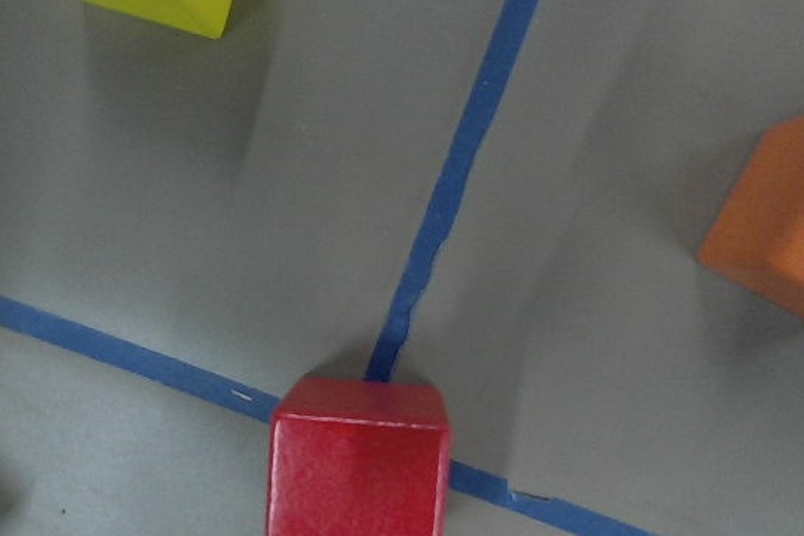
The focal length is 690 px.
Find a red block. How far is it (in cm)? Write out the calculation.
Location: (359, 450)
Opposite edges: (269, 477), (445, 491)
Apparent span = √((445 - 269)² + (491 - 477)²) = 177 px
Actual span ≈ 4.8 cm
Depth = focal length × actual span / apparent span = 690 × 4.8 / 177 = 18.7 cm
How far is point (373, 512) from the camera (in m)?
0.189
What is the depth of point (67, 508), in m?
0.244
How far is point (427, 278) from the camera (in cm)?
22.9
